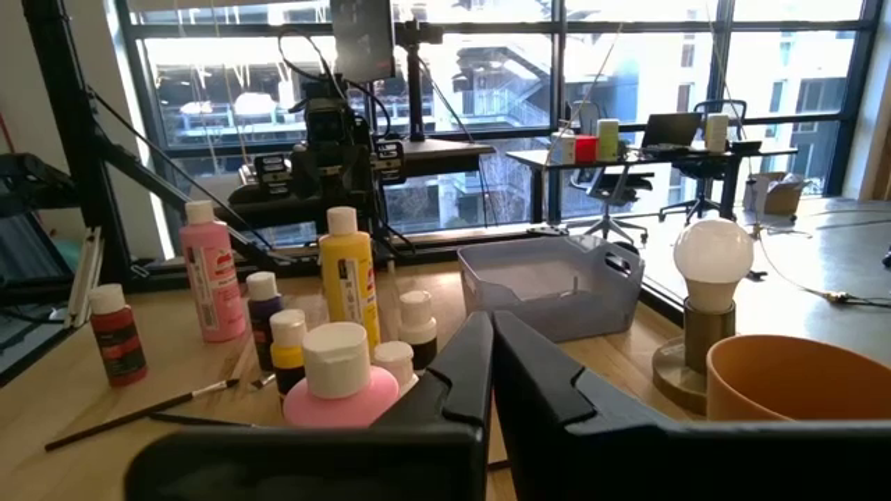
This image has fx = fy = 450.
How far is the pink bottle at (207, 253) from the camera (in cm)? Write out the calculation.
Actual size ≈ 16.4 cm
Edges: (197, 202), (225, 339)
Size in pixels = sqrt((225 - 197)^2 + (339 - 202)^2) = 140 px
Depth = focal length * actual size / size in pixels = 450 * 16.4 / 140 = 52.7 cm
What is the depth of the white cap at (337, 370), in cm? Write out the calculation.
Actual size ≈ 3.0 cm
Edges: (332, 324), (341, 397)
Size in pixels = sqrt((341 - 332)^2 + (397 - 324)^2) = 74 px
Depth = focal length * actual size / size in pixels = 450 * 3.0 / 74 = 18.2 cm
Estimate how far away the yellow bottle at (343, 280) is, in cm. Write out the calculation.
Actual size ≈ 4.8 cm
Edges: (324, 282), (374, 277)
Size in pixels = sqrt((374 - 324)^2 + (282 - 277)^2) = 50 px
Depth = focal length * actual size / size in pixels = 450 * 4.8 / 50 = 43.2 cm
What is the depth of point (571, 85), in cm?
354.5
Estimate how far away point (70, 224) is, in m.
3.177
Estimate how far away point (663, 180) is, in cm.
354.0
